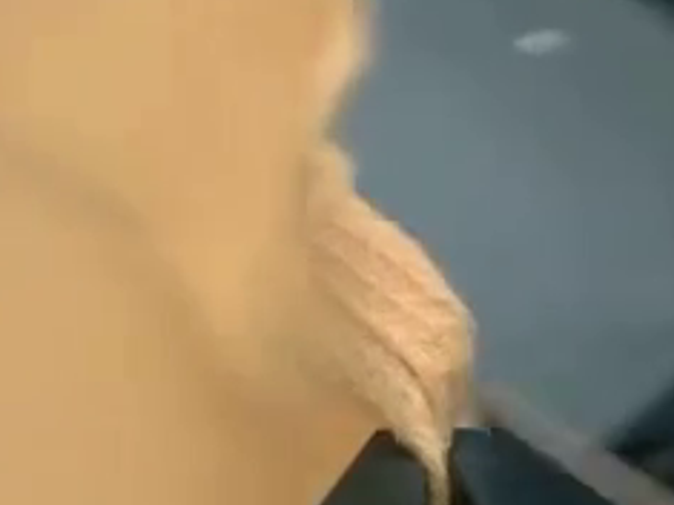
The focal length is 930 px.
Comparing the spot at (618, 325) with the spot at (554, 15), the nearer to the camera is the spot at (618, 325).
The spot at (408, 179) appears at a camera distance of 1.43m.
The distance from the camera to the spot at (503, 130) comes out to 1.47m.
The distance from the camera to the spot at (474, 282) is 1.35m.
